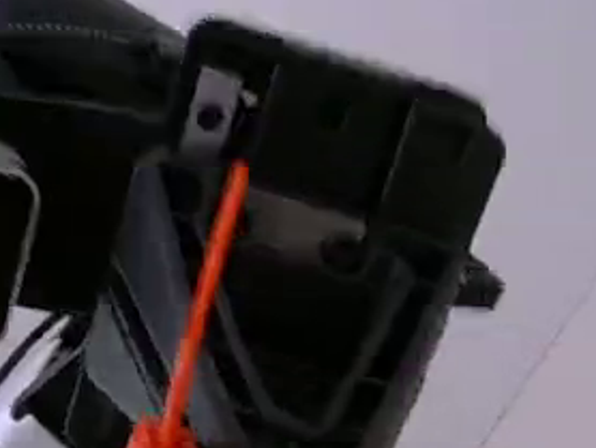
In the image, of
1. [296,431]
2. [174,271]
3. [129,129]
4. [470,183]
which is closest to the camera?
[296,431]

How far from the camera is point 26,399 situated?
27.8 centimetres

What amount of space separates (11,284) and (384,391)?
85 mm

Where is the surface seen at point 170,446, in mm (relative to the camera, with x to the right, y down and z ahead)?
(-16, 28, 104)

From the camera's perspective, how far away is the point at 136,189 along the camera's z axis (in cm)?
15.8

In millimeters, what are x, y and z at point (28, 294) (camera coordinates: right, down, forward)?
(-63, 17, 192)

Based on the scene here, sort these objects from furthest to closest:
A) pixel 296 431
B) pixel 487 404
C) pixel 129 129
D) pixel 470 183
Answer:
pixel 487 404 > pixel 129 129 > pixel 470 183 > pixel 296 431

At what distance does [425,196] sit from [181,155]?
0.167 feet

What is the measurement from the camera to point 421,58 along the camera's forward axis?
0.867m

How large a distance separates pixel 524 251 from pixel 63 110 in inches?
30.47

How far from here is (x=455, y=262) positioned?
0.163 metres

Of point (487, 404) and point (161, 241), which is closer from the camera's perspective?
point (161, 241)

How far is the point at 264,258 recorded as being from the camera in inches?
6.01

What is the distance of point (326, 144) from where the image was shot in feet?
0.553

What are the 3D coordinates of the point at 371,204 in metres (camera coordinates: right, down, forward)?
(0.014, -0.004, 0.169)

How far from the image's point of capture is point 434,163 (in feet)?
0.544

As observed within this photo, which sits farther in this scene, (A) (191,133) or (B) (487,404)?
(B) (487,404)

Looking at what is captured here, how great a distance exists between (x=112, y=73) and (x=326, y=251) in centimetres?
9.8

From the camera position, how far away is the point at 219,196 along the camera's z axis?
156 millimetres

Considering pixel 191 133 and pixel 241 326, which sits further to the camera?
pixel 191 133

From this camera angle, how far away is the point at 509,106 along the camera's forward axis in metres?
0.883

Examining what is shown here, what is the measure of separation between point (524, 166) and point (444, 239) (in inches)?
29.70
